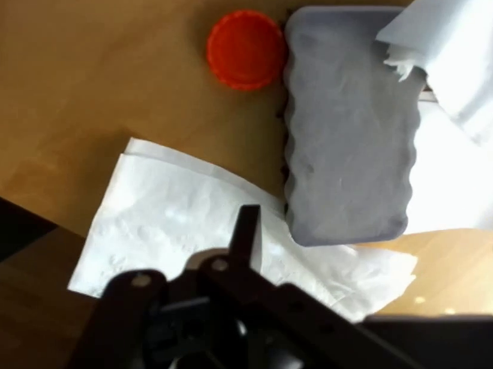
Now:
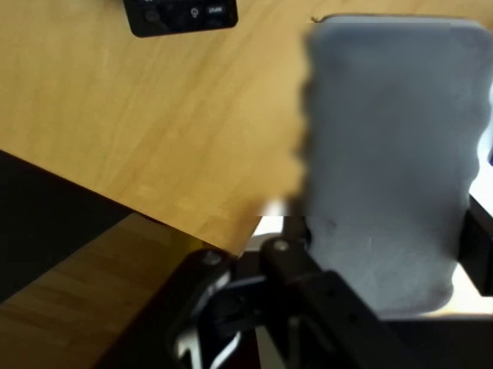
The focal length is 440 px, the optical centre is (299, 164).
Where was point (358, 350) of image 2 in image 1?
on the gripper
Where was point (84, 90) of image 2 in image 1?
out of view
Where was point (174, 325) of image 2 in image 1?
on the gripper
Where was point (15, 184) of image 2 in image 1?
out of view
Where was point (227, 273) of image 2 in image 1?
on the gripper
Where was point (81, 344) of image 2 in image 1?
[35, 348]
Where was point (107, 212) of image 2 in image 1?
hidden
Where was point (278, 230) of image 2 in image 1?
[145, 197]
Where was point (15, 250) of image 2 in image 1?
out of view
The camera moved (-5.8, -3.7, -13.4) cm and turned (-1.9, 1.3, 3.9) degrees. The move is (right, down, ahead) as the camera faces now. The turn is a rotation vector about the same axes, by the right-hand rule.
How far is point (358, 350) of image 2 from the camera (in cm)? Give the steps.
In image 1: it moves with the camera, so can't triangulate
Depth by eye ≈ 7.6 cm
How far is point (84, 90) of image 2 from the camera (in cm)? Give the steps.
In image 1: out of view, so can't triangulate
Depth by eye ≈ 25.4 cm
